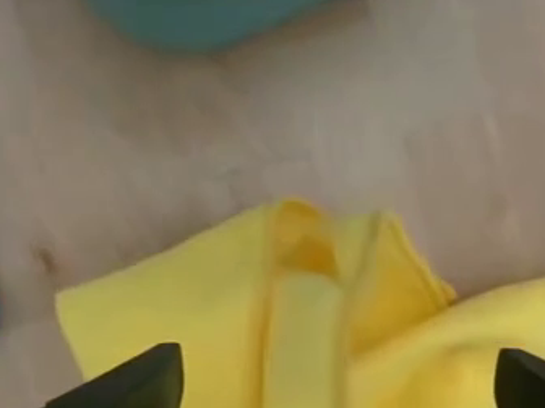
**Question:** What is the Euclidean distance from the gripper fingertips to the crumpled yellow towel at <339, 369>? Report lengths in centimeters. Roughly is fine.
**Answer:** 11

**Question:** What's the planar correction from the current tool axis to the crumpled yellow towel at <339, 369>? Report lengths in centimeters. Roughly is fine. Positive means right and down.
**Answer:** 1, 6

